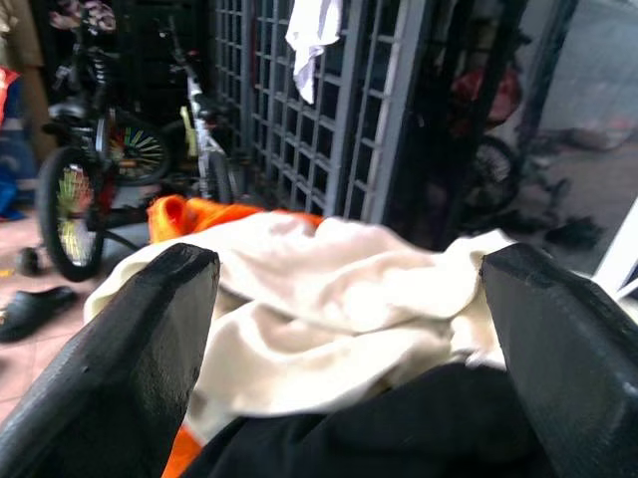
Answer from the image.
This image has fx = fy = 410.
the surface at 413,40 further than 46 inches from cam
No.
So how much further back is the surface at 323,105 than the surface at 567,425, then? No need to be exact. Reply in plain English.
Roughly 46 inches farther from the camera.
Find which of the surface at 474,120 and the surface at 582,438 lies farther from the camera. Reply in plain English.
Looks like the surface at 474,120.
Need depth of the surface at 106,156 from the camera. No need to be exact. Reply in plain English.
The camera is 57 inches from the surface at 106,156.
How much distance separates the camera from the surface at 369,178? No need to be exact. Reply in plain English.
Depth: 44 inches.
